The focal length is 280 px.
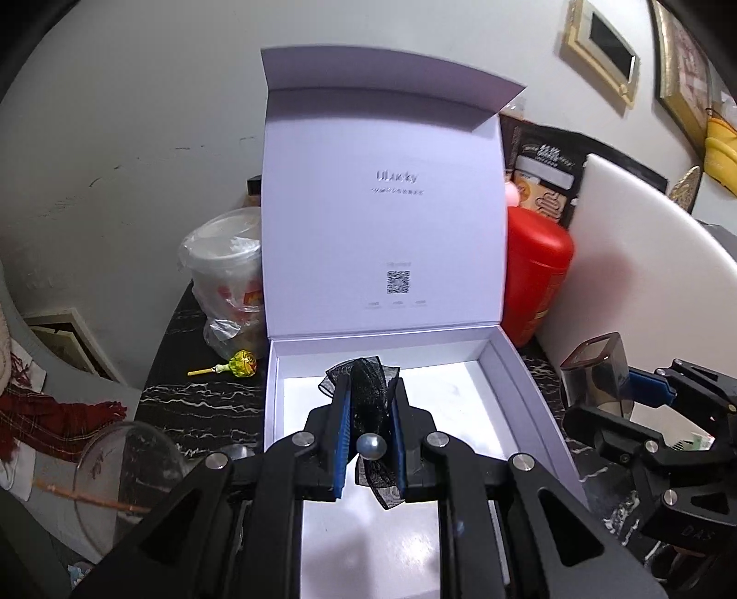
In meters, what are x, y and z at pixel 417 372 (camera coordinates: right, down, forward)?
(0.051, 0.062, 0.285)

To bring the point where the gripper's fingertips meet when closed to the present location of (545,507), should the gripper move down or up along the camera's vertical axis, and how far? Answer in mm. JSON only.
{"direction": "down", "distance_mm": 17}

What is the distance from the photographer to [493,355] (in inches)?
10.78

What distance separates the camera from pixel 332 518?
0.570ft

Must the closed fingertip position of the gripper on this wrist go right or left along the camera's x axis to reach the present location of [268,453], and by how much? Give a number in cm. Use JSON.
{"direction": "left", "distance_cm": 2.9}

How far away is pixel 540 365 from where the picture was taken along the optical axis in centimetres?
30.6

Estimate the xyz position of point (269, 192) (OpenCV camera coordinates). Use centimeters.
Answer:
(-7.9, -9.6, 20.4)

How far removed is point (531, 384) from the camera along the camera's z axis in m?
0.217

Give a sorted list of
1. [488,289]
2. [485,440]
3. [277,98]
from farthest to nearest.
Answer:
[488,289] > [485,440] > [277,98]

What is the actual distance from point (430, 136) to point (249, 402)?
0.981 ft

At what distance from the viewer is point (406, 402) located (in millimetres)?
101

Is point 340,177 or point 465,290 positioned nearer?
point 340,177

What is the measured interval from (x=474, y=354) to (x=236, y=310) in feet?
0.813

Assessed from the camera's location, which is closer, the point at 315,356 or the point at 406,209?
the point at 406,209

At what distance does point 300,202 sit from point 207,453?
9.17 inches

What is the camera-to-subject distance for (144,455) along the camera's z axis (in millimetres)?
163

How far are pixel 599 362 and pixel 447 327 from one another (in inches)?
6.70

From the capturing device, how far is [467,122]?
0.215m

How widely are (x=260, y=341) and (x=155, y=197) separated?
0.324 m

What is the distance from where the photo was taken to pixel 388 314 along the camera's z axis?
0.803 ft

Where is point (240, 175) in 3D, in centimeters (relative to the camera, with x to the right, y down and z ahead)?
(-18.4, -19.7, 34.7)

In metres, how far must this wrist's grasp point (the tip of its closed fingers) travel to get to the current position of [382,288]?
0.121

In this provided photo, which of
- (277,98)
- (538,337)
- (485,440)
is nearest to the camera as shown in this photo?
(277,98)

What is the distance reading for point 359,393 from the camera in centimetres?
11.3

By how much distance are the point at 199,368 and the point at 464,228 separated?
1.002ft

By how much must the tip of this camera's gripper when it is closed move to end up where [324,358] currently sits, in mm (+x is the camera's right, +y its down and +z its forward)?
(-40, 8, 125)
